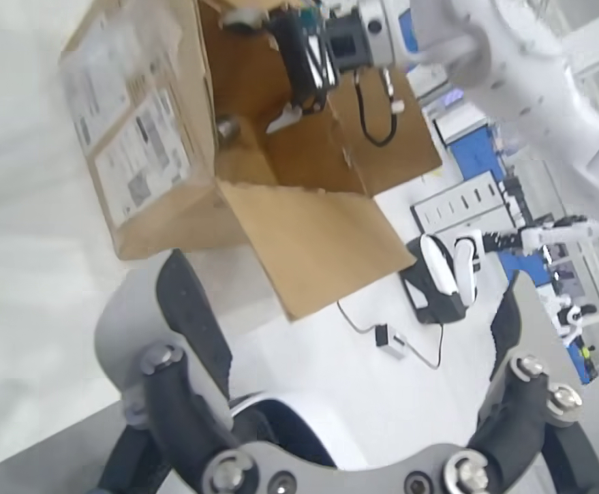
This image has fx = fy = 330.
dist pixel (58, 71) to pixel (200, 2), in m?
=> 0.174
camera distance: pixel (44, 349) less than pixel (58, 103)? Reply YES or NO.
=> YES
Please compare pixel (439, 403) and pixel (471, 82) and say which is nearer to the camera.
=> pixel (471, 82)
